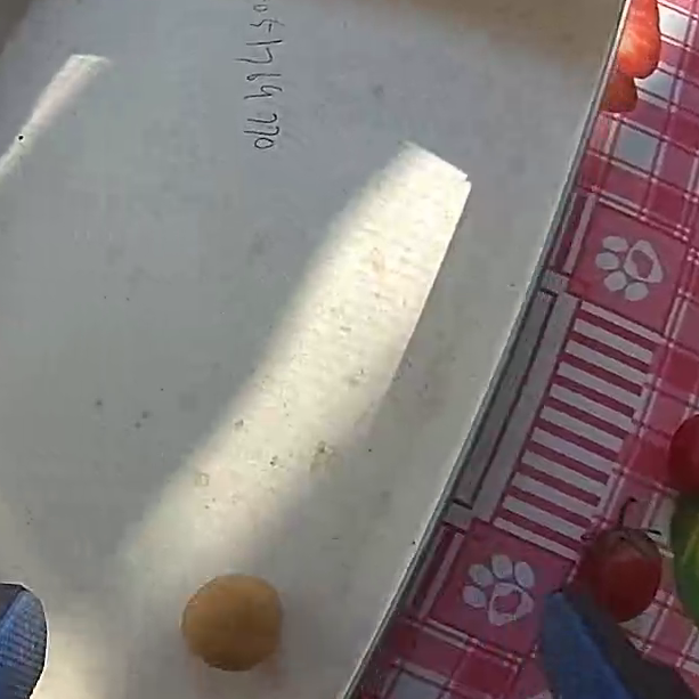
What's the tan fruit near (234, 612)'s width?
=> Approximately 2.5 cm.
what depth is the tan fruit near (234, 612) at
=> Approximately 16.5 cm.
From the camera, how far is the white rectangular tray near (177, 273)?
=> Approximately 19.8 cm.
